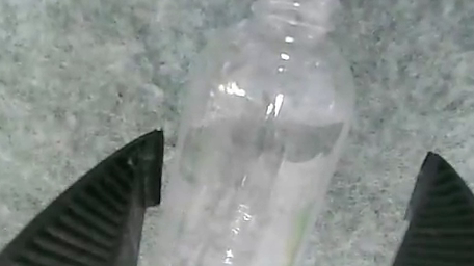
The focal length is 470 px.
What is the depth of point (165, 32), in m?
0.138
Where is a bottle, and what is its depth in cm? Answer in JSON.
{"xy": [269, 111], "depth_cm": 13.4}
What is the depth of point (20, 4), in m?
0.136
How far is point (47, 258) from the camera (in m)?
0.086
